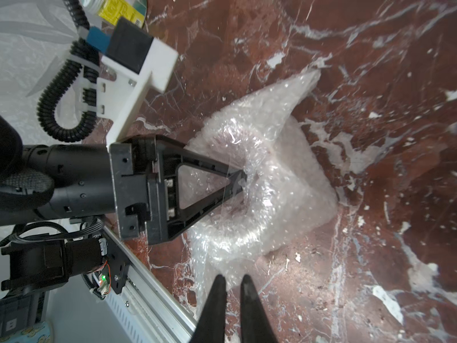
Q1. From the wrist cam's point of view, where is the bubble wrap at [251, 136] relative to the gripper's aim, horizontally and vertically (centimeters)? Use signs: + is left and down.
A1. -1.3, -4.8

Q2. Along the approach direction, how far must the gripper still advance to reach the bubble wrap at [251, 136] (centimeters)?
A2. 7.0

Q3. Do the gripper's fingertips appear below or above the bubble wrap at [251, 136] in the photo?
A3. below

